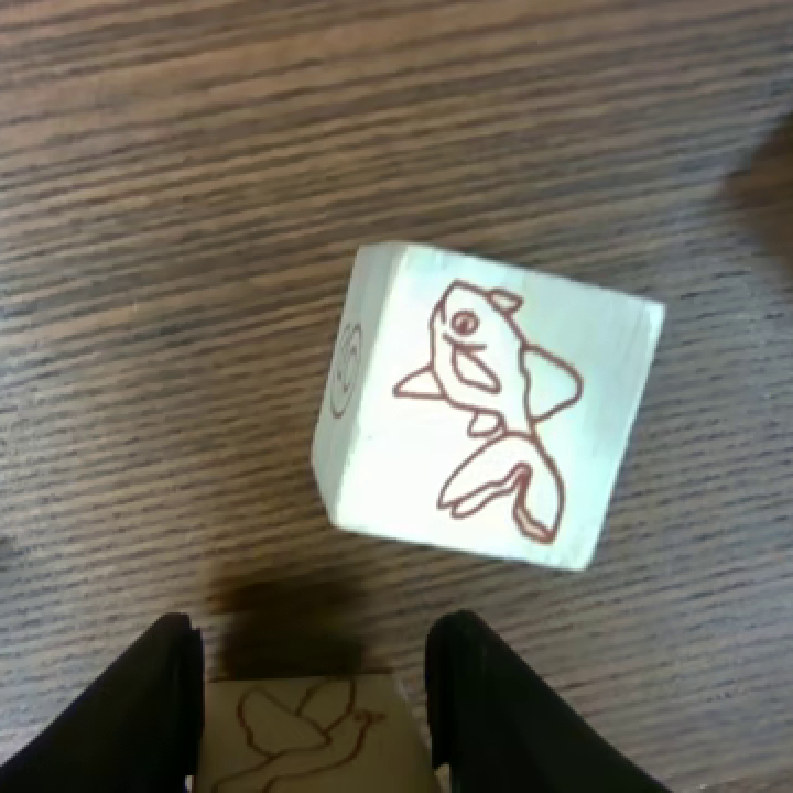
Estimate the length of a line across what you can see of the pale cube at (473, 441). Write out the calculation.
Physical span ≈ 3.0 cm
Edges: (449, 546), (514, 267)
Apparent span = √((514 - 449)² + (546 - 267)²) = 286 px
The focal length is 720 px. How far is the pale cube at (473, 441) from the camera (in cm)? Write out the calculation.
Depth = focal length · physical span / apparent span = 720 · 3.0 / 286 = 7.6 cm
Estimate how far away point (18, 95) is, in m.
0.092
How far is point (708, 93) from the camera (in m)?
0.100
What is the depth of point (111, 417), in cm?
10.1
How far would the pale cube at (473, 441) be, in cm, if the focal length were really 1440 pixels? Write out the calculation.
Depth = focal length · physical span / apparent span = 1440 · 3.0 / 286 = 15.1 cm
